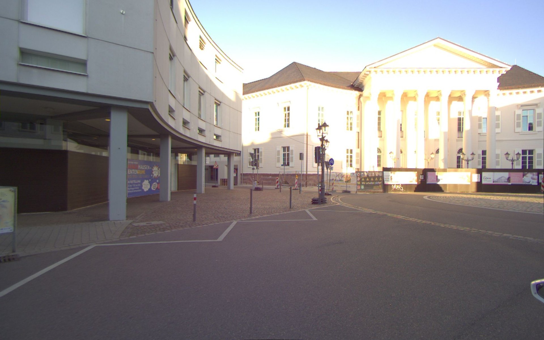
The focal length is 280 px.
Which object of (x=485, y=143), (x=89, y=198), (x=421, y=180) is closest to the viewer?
(x=89, y=198)

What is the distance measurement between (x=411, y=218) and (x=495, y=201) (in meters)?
8.59

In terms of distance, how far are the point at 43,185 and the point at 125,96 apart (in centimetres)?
469

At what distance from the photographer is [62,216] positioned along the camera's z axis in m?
8.96

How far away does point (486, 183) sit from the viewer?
102 feet

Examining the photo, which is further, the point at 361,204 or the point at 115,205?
the point at 361,204

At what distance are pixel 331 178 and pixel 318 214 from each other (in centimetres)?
1808

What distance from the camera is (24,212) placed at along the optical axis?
9501mm

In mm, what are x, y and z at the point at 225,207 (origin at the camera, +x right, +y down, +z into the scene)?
(-2133, 1495, 12185)

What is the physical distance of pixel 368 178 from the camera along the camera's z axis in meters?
27.9

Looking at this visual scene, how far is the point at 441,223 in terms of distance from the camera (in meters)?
8.61

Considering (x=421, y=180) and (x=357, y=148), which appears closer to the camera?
(x=421, y=180)

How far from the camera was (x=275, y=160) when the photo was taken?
38.7 metres

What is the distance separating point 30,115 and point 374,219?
41.4ft

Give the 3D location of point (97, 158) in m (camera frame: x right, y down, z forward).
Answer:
(-8.26, -0.60, 13.08)

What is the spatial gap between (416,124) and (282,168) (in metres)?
18.2

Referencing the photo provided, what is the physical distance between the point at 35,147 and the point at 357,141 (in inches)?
1456

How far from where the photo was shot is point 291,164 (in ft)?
122

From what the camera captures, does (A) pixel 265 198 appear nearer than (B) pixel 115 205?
No

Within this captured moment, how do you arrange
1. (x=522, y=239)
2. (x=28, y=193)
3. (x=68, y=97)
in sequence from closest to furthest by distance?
(x=522, y=239) → (x=68, y=97) → (x=28, y=193)

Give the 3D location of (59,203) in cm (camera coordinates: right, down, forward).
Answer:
(-785, 109, 1021)

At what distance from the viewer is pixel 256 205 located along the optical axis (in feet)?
42.2

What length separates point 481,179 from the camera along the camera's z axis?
31.2 m
